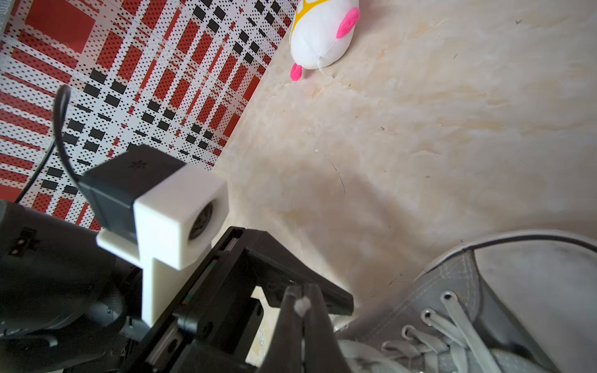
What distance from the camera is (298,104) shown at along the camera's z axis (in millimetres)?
384

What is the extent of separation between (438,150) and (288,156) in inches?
8.59

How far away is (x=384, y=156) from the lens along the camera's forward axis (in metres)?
0.236

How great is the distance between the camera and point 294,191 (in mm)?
318

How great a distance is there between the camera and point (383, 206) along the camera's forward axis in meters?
0.218

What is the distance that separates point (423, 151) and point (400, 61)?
12.6cm

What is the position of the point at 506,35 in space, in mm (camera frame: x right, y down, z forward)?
(191, -127, 192)

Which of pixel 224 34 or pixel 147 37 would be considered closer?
pixel 147 37

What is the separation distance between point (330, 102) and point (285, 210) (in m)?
0.170

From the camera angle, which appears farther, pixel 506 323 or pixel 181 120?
pixel 181 120

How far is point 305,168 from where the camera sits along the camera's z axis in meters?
0.316

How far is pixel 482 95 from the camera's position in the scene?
190mm

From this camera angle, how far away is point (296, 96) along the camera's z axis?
0.399 metres

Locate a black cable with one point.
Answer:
(57, 127)

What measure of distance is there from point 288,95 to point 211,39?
263 mm

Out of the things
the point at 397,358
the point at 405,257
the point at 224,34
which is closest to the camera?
the point at 397,358

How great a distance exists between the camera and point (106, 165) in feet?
0.274

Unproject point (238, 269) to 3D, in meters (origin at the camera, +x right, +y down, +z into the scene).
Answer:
(-0.042, 0.054, 0.142)
